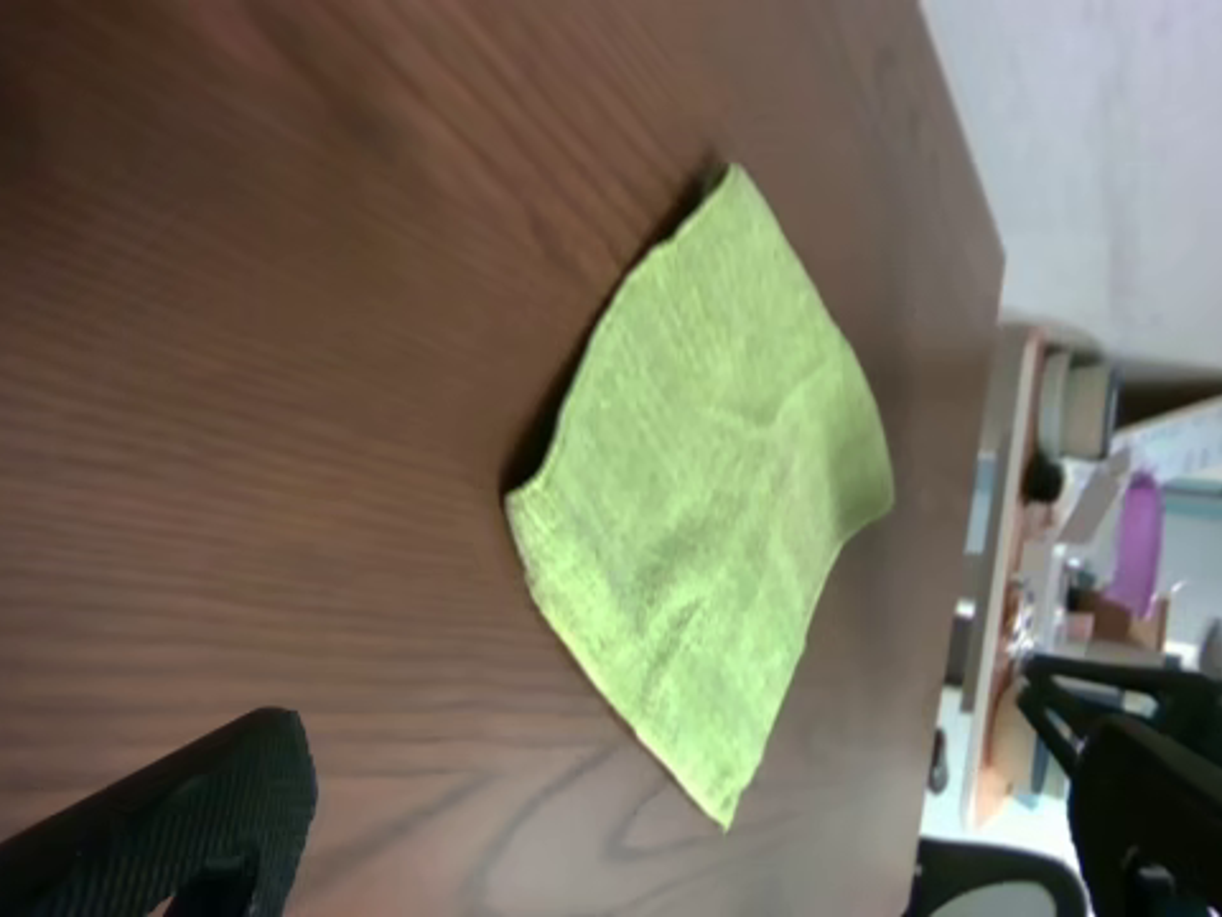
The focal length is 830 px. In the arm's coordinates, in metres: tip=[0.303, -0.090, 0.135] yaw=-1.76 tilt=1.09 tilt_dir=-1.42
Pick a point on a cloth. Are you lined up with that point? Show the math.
Cloth: at (703, 492)
Spot straight below the gripper: (39, 566)
Error right in the picture ≈ 0.268 m
Error up in the picture ≈ -0.028 m (measured parallel to the ground, though from here the point appears above the landing spot)
Picture right, in the arm's axes = (cos(yaw), sin(yaw)) = (cos(-1.76), sin(-1.76)) = (-0.188, -0.982)
Picture up, in the arm's axes = (-sin(yaw), cos(yaw)) = (0.982, -0.188)
Move = error right × picture right + error up × picture up = 0.268 × (-0.188, -0.982) + (-0.028) × (0.982, -0.188) = (-0.078, -0.258) m
New position = tip + move = (0.303, -0.090) + (-0.078, -0.258) = (0.225, -0.348) m
Distance to move = √((-0.078)² + (-0.258)²) = 0.270 m
Lined up (within 0.02 m)? 0.270 ≥ 0.02, so no
